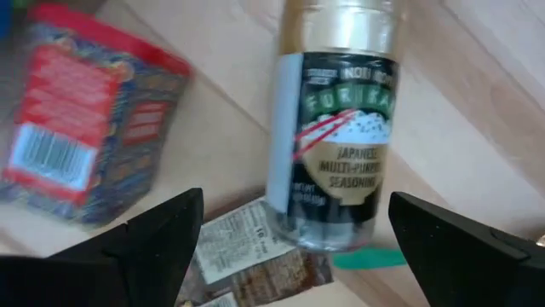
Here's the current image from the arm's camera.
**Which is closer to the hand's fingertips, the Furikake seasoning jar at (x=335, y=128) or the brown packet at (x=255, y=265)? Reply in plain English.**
The Furikake seasoning jar is nearest.

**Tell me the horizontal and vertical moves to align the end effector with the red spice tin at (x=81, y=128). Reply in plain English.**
Needs 85 mm left and 28 mm up to point at the red spice tin at (x=81, y=128).

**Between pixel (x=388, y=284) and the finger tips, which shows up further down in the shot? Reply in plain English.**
In the shot, pixel (x=388, y=284) appears further down.

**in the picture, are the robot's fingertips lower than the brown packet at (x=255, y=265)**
No.

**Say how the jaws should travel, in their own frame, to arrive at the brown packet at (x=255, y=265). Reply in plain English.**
The hand-frame displacement from the fingertips to the brown packet at (x=255, y=265) is 21 mm left, 72 mm down and 44 mm forward.

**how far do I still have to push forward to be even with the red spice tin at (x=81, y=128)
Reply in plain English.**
7 mm forward.

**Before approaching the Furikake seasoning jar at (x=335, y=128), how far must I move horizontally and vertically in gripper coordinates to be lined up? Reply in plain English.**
To center the Furikake seasoning jar at (x=335, y=128) on the tool axis, the gripper moves 15 mm right and 26 mm up.

